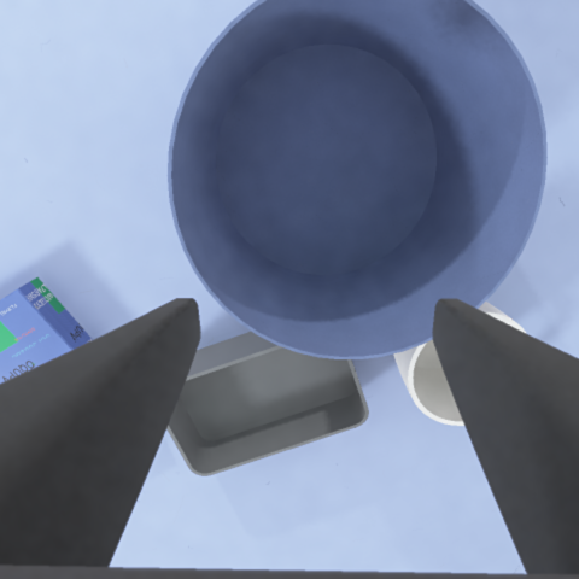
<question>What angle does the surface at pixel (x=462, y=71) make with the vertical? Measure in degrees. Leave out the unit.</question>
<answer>1</answer>
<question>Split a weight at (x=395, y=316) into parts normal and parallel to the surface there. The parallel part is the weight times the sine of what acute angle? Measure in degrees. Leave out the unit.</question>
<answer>89</answer>
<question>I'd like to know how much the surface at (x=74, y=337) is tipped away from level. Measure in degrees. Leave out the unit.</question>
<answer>90</answer>
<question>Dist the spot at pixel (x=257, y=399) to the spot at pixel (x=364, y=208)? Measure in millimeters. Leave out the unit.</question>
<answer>150</answer>
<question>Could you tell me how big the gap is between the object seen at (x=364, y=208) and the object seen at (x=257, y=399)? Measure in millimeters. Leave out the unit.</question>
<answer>23</answer>
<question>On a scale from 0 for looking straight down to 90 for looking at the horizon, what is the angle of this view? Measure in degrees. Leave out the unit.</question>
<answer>20</answer>
